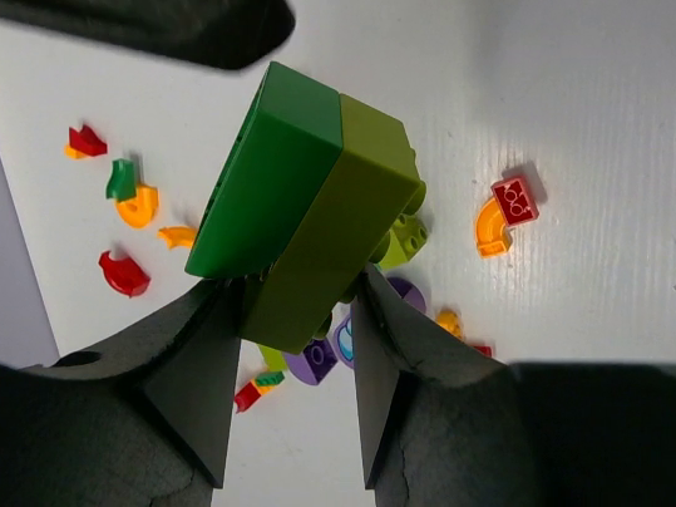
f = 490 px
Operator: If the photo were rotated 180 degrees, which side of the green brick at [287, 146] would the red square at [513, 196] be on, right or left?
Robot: Left
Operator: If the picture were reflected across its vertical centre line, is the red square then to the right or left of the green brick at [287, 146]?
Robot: Left
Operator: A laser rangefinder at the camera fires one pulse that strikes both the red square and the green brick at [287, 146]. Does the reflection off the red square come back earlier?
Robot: No
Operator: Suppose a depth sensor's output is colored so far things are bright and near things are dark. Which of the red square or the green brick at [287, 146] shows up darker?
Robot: The green brick
